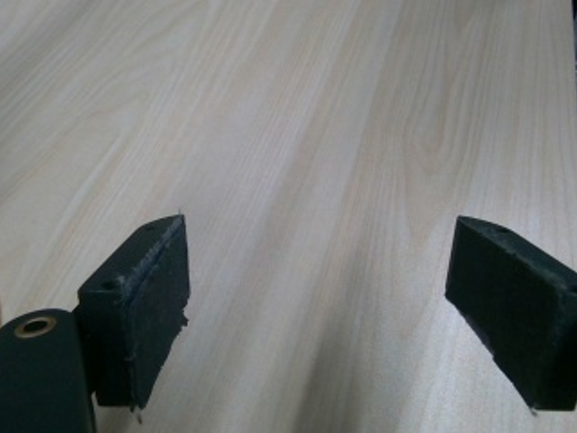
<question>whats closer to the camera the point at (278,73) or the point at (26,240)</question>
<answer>The point at (26,240)</answer>
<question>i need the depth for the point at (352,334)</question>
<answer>152 millimetres</answer>
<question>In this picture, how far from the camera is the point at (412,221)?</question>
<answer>177 millimetres</answer>
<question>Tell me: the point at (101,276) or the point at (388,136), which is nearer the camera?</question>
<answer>The point at (101,276)</answer>
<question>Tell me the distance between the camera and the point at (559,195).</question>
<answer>183 millimetres</answer>
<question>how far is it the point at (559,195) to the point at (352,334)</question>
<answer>120 millimetres</answer>
